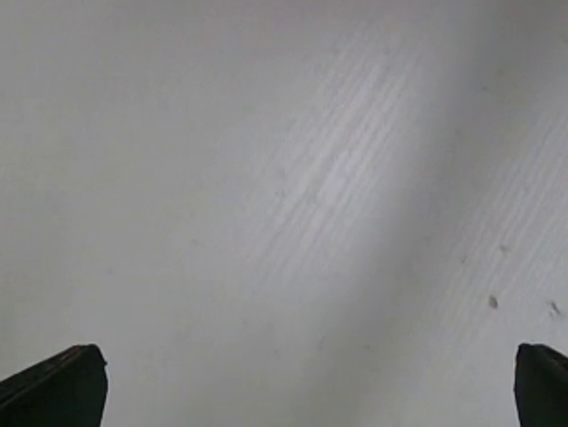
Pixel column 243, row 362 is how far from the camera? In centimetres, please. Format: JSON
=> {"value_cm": 30.6}
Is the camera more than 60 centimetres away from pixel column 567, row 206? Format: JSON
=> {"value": false}
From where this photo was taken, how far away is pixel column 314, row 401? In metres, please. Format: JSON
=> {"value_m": 0.299}
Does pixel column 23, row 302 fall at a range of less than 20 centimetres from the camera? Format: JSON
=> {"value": false}
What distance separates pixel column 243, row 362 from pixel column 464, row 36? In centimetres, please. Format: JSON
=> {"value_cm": 18.2}
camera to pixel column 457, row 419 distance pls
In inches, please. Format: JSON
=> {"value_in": 11.4}
